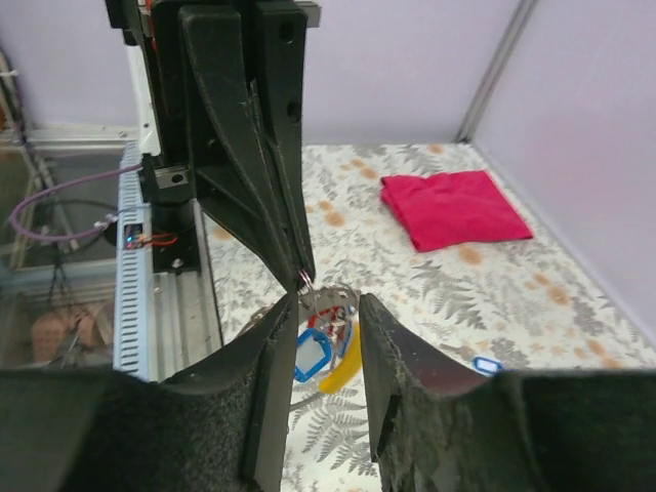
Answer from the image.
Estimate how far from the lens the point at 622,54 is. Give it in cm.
Roughly 71.3cm from the viewpoint.
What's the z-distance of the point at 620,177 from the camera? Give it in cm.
Maybe 73.9cm.
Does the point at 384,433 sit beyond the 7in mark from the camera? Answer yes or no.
no
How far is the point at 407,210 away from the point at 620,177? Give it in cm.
Straight line: 39.9cm.
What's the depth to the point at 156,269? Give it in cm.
About 59.5cm from the camera.
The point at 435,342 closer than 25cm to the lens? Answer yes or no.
no
